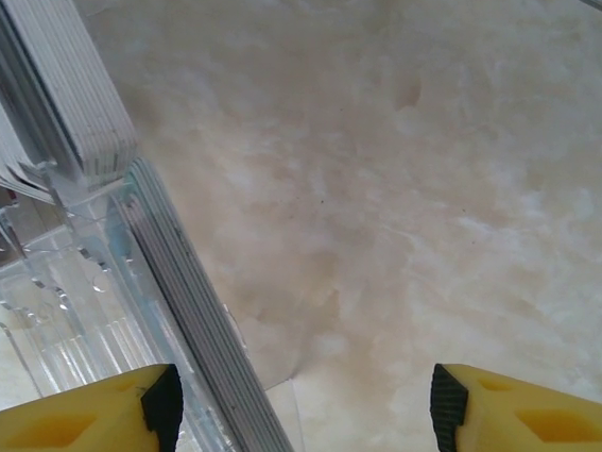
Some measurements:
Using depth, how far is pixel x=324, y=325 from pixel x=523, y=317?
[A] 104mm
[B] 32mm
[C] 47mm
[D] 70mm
A
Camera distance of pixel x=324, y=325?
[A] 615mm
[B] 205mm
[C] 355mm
B
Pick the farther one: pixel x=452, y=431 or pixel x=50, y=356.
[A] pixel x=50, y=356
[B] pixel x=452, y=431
A
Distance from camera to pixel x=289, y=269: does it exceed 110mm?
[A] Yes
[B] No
A
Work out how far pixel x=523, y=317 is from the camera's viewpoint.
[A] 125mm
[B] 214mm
B
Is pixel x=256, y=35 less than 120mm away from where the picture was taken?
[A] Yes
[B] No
B
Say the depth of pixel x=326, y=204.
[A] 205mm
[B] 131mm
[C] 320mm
A
